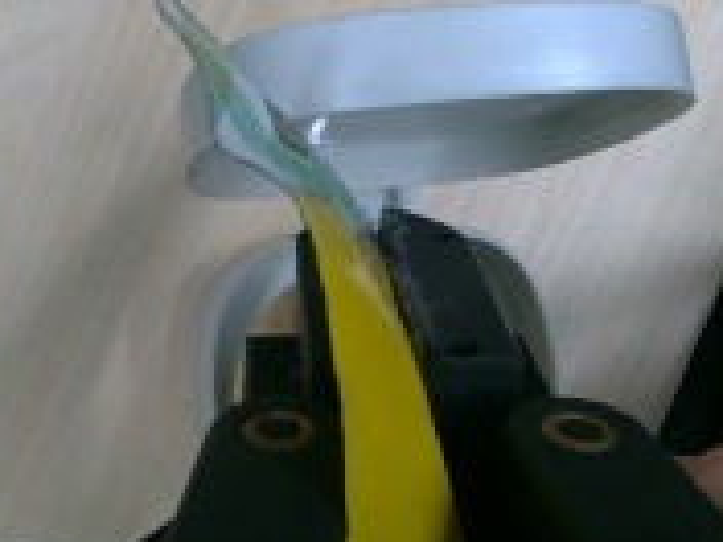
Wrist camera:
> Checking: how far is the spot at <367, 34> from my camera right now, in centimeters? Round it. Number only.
11
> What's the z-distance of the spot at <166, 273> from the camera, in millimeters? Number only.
275
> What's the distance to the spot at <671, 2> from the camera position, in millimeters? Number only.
311
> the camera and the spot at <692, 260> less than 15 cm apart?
no
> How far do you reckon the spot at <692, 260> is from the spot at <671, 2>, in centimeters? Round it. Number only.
9
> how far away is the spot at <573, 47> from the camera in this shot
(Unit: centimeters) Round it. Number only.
11
